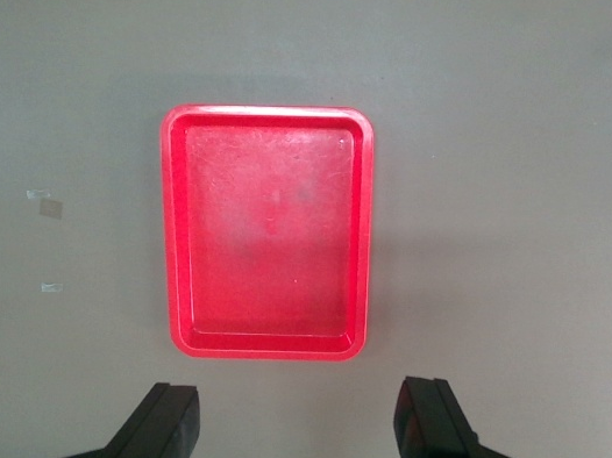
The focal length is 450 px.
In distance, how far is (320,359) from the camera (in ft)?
1.989

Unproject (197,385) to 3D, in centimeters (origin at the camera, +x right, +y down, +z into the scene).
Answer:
(-15.8, 22.9, 65.6)

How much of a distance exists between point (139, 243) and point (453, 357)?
46.7 cm

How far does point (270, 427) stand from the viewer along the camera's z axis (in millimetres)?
660

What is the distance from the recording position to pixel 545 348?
615mm

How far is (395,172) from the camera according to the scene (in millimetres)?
588

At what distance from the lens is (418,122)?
57.6 cm

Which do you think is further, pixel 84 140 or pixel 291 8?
pixel 84 140

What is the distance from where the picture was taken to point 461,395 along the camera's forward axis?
2.083 feet

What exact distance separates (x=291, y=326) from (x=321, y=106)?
0.300m

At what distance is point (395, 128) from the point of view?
22.78 inches

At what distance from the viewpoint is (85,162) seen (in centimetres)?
61.1

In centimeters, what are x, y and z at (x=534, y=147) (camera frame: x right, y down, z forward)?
(29.7, -10.7, 57.1)

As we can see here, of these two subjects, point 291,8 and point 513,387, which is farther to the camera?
point 513,387

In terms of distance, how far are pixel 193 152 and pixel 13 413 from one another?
48.3 cm

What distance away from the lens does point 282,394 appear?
2.134 ft

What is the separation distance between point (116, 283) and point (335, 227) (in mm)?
314

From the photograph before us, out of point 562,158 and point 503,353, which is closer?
point 562,158

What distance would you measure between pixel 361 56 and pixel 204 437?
58.3cm

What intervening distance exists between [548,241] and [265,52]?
446 mm

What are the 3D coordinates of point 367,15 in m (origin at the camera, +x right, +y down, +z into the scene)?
(0.076, -0.262, 0.559)
